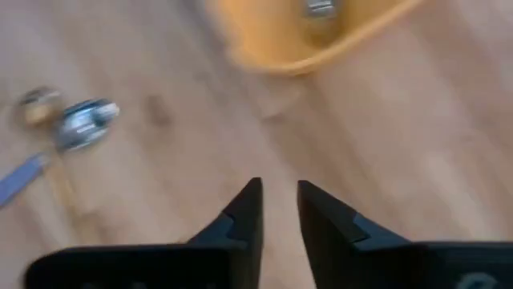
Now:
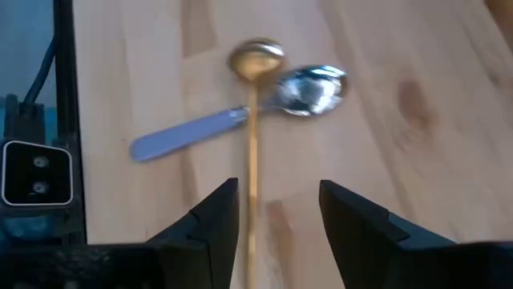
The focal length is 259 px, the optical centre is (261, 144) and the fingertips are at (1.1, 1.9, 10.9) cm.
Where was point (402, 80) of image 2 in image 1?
[145, 96]
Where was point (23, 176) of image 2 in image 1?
out of view
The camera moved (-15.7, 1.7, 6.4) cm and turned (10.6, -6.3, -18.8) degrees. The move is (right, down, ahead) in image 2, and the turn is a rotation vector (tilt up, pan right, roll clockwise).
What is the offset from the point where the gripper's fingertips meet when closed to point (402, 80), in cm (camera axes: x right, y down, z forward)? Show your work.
Match in image 1: (145, 96)
Lens distortion: small
Without the rotation = (145, 96) rotated by (-10.6, 6.3, 18.8) degrees = (192, 117)
Shift in x = 192 - 402 = -210 px
Pixels from centre = 192 - 261 = -69 px
Depth = (focal length * move right - pixels from centre * move ahead) / shift = (259 * (-15.7) - (-69) * 6.4) / (-210) = (-4066.3 - (-441.6)) / (-210) = -3624.7 / (-210) = 17.3 cm
Right of the camera = (x - centre x) * depth / focal length = (402 - 261) * 17.3 / 259 = 9.4 cm
Down from the camera = (y - centre y) * depth / focal length = (80 - 144) * 17.3 / 259 = -4.3 cm
From the fingertips = (right, down, depth) - fingertips = (9.4, -4.3, 17.3) - (1.1, 1.9, 10.9) = (8.3, -6.2, 6.4) cm
Between the fingers? no
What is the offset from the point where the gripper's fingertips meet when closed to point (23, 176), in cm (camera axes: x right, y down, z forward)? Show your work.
Match in image 1: out of view, so can't triangulate
Estimated depth ~ 17.1 cm
Right of the camera ~ -16.0 cm
Down from the camera ~ 2.1 cm
From the fingertips = (right, down, depth) - fingertips = (-16.0, 2.1, 17.1) - (1.1, 1.9, 10.9) = (-17.1, 0.2, 6.2) cm
Between the fingers? no
